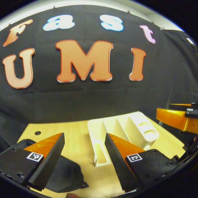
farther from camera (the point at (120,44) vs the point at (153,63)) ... the point at (153,63)
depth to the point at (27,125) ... 60 centimeters
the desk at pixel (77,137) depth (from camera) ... 55 centimeters
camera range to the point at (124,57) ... 57 centimeters
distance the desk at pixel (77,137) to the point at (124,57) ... 75 centimeters
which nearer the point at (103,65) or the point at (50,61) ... the point at (50,61)
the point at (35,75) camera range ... 45 centimeters
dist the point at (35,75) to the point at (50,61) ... 15 centimeters
